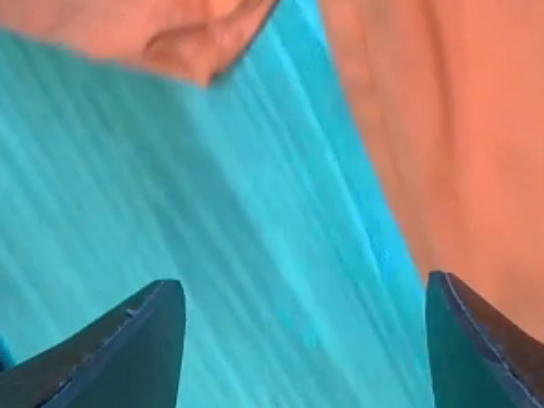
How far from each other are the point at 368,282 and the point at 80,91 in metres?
0.11

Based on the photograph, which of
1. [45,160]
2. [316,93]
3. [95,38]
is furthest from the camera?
[45,160]

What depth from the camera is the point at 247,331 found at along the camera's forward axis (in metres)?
0.24

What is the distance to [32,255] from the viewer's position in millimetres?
273

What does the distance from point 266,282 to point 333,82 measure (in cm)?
6.8

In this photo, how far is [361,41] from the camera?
18.2 centimetres

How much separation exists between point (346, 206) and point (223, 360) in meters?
0.08

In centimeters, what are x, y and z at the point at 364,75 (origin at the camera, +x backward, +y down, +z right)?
(-18.5, -3.3, 2.4)

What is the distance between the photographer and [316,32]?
0.621 feet

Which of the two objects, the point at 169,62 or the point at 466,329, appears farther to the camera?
the point at 169,62

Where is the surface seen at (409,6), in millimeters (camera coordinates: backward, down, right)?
(-173, -47, 33)

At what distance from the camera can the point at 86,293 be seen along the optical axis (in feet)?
0.88

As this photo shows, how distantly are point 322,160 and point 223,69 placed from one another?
0.123 feet

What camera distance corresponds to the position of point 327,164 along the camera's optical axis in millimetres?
202

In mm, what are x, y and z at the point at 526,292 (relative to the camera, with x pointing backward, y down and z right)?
(-187, 23, 66)

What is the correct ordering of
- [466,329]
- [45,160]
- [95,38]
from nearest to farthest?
1. [466,329]
2. [95,38]
3. [45,160]

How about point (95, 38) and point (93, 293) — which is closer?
point (95, 38)

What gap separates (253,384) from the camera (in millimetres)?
246

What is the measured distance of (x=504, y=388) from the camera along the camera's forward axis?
0.09 m

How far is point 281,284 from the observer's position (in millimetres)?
225

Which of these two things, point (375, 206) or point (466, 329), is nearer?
point (466, 329)

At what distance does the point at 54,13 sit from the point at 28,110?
0.120 feet
